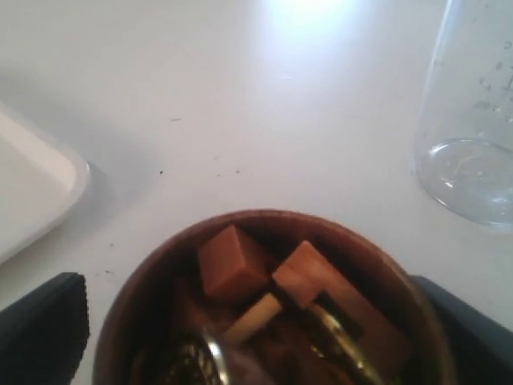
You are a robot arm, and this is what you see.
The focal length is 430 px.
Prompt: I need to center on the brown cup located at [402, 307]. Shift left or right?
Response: Right

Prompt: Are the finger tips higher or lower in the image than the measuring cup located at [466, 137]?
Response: Lower

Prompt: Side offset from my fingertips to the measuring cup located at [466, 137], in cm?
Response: Right 10.0 cm

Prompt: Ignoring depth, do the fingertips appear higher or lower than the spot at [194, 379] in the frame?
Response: Higher

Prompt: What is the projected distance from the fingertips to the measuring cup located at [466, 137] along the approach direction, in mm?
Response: 85 mm

